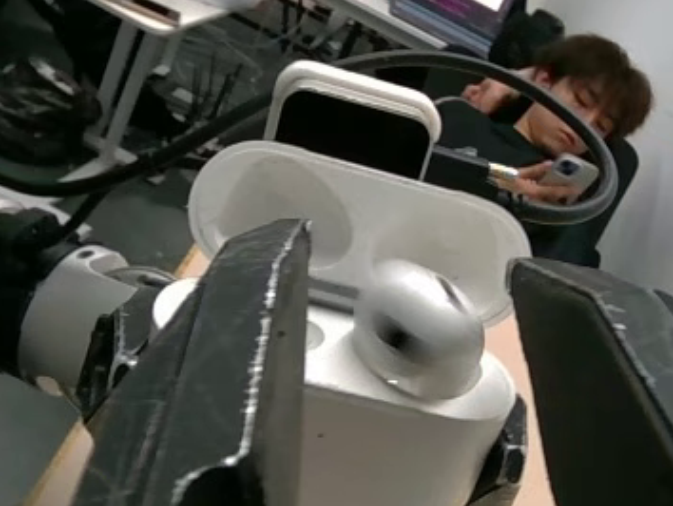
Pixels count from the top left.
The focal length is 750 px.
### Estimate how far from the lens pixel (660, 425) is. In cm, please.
6.2 cm

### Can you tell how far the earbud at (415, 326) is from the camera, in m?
0.131 m

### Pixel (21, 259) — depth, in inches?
11.0 in

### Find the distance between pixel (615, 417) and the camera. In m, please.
0.069 m

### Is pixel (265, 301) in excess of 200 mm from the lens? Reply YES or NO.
NO

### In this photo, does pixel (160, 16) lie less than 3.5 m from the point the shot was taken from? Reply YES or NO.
YES

